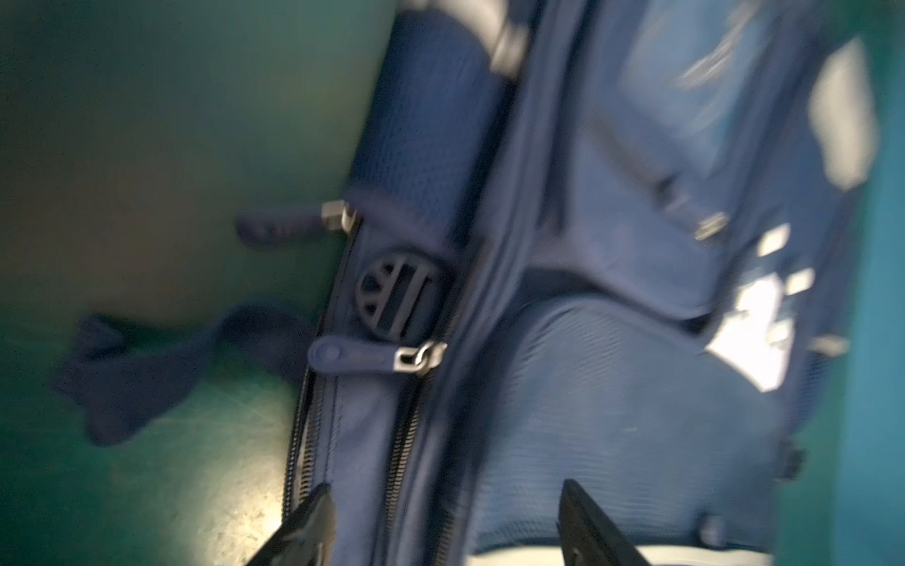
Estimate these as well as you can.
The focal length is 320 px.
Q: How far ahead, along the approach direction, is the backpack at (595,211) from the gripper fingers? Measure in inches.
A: About 2.2 in along the axis.
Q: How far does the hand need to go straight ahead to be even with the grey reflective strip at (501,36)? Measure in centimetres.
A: About 7.8 cm along the axis.
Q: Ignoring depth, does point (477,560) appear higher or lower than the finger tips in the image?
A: Point (477,560) is lower in the image.
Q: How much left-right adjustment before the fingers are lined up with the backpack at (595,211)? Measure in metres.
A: Best guess: 0.055 m right.
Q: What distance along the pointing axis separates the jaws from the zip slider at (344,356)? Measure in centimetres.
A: I'd say 2.0 cm.
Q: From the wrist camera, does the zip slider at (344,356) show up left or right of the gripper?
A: Pretty sure it's left.
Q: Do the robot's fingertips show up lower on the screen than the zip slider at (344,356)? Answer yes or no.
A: Yes.
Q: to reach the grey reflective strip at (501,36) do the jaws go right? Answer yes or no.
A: Yes
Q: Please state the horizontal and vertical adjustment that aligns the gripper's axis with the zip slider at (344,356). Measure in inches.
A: You'd move 1.3 in left and 1.0 in up.
